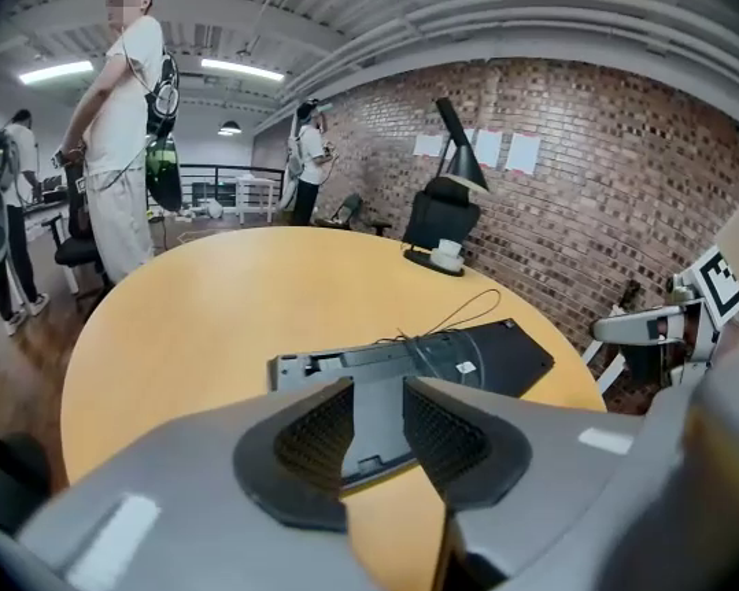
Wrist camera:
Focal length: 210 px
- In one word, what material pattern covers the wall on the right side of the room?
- Brick
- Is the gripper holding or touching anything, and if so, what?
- The gripper's jaws are open over a keyboard lying upside down on the table, and nothing is clearly held.
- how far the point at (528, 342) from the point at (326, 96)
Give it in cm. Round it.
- approx. 446 cm
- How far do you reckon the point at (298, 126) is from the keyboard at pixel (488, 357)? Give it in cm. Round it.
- approx. 519 cm
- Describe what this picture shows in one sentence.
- A gripper reaches over a round-edged wooden table with a keyboard, a black lamp and a white cup on it, while people stand in the room behind.
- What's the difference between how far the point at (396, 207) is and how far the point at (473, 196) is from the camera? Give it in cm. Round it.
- approx. 65 cm
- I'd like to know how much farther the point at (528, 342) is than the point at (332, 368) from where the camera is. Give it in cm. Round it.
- approx. 12 cm
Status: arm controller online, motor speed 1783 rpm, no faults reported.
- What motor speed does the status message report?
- 1783 rpm
